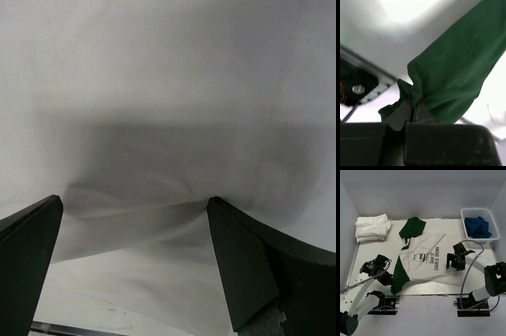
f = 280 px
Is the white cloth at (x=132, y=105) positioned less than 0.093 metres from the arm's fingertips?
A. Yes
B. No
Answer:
A
